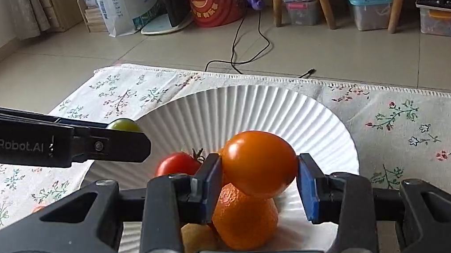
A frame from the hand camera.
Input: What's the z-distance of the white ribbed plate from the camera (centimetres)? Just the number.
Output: 29.3
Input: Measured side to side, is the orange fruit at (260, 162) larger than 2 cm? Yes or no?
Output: Yes
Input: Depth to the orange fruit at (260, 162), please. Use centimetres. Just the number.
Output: 13.1
